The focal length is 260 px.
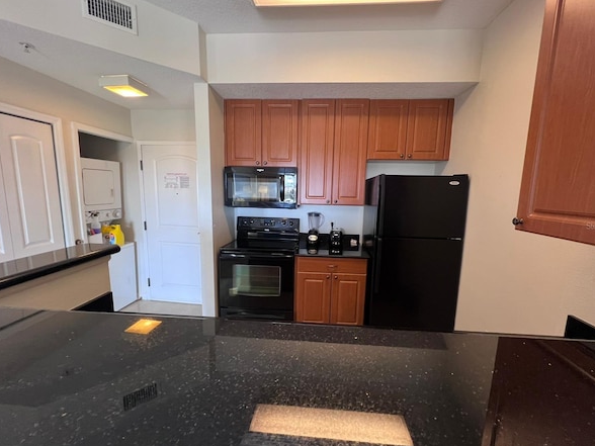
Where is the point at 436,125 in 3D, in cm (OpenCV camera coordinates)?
(129, -90, 242)

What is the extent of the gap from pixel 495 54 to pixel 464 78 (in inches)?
9.1

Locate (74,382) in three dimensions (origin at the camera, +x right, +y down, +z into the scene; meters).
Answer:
(-0.46, 0.33, 0.54)

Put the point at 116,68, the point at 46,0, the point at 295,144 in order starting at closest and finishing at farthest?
the point at 46,0 → the point at 116,68 → the point at 295,144

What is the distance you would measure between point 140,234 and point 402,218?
3019 millimetres

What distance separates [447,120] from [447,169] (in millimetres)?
438

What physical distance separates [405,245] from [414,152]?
95 centimetres

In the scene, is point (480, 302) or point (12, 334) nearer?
point (12, 334)

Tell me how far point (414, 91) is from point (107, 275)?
2.58 meters

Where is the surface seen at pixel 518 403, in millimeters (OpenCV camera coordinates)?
(433, 353, 505)

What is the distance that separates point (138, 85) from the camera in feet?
7.24

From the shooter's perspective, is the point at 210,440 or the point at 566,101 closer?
the point at 210,440

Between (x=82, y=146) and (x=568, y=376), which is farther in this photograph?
(x=82, y=146)

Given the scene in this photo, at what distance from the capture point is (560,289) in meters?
1.23

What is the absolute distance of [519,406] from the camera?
50 centimetres

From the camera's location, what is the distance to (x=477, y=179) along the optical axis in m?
1.94

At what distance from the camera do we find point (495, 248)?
1717 mm

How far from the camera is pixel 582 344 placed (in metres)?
0.72

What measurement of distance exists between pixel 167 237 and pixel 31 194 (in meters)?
1.28

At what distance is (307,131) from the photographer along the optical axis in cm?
253

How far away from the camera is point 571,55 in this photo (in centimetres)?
77

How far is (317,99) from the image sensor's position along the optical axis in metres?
2.49

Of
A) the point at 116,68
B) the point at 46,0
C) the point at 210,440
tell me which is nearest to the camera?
the point at 210,440
